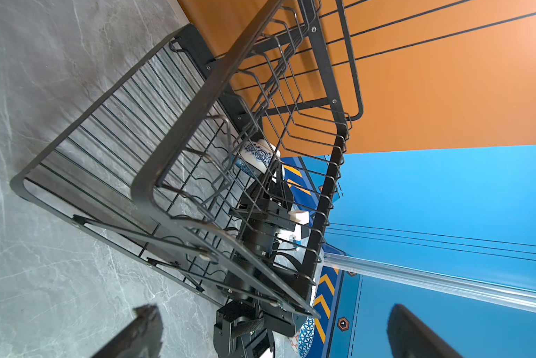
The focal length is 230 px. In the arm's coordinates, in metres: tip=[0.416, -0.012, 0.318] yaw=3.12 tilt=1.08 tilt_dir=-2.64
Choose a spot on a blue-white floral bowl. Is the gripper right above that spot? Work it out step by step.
Blue-white floral bowl: at (256, 155)
Going straight down, the gripper lands at: (33, 235)
Error right in the image ≈ 0.244 m
Error up in the image ≈ 0.096 m
Image right, in the arm's axes = (cos(yaw), sin(yaw)) = (cos(3.12), sin(3.12)) = (-1.000, 0.022)
Image up, in the arm's axes = (-sin(yaw), cos(yaw)) = (-0.022, -1.000)
Move = error right · image right + error up · image up = 0.244 · (-1.000, 0.022) + 0.096 · (-0.022, -1.000) = (-0.246, -0.091) m
Target = tip + move = (0.416, -0.012) + (-0.246, -0.091) = (0.170, -0.103) m
Distance to move = √((-0.246)² + (-0.091)²) = 0.262 m
Lined up (within 0.02 m)? 0.262 ≥ 0.02, so no
